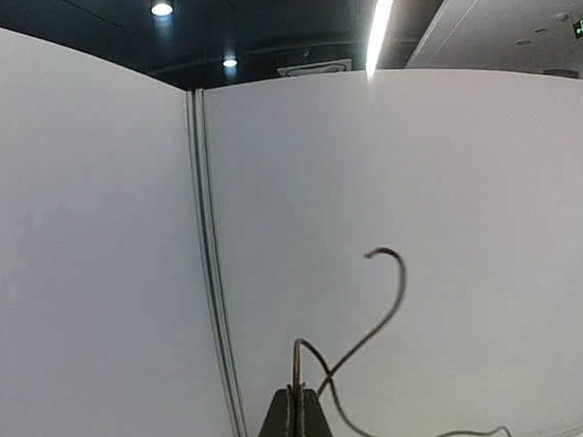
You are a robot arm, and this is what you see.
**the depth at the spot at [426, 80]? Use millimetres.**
602mm.

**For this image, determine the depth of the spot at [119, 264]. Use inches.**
17.2in.

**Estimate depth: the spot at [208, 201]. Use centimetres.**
69.4cm.

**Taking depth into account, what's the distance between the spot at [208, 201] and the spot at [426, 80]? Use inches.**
19.7in.

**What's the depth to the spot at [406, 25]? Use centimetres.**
299.0cm.

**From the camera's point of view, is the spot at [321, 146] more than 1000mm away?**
Nope.

